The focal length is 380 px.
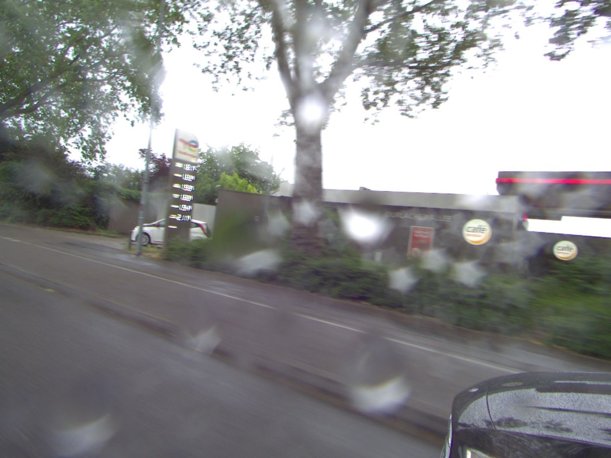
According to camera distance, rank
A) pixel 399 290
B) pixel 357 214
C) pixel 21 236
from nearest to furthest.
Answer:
1. pixel 399 290
2. pixel 21 236
3. pixel 357 214

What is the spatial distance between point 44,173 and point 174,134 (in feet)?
34.1

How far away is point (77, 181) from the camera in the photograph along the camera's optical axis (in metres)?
21.1

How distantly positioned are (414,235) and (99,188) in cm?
1738

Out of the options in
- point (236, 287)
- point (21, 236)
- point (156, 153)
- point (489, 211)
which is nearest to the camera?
point (236, 287)

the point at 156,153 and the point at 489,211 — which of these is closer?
the point at 489,211

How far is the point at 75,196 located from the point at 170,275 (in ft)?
48.4

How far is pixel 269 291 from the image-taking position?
870 centimetres

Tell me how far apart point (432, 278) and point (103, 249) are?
429 inches

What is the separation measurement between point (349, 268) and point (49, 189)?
17.3 m

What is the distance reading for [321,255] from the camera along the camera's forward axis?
10.5 metres

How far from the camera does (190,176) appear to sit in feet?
45.0

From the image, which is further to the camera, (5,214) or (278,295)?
(5,214)

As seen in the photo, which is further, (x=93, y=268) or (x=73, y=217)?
(x=73, y=217)

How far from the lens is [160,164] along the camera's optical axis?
26.9m

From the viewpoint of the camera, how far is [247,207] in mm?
23547

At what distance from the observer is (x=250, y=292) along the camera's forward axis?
809 cm

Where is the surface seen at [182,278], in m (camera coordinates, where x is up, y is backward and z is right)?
(-1.14, -9.11, -2.96)

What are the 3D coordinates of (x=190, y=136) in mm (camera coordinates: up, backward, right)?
(3162, -13532, -4077)

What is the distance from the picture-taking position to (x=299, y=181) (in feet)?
34.6

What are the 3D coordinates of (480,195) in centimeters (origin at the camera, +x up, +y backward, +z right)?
(160, -1905, 888)

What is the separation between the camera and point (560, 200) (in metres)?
20.6

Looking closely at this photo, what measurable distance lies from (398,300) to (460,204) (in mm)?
13310
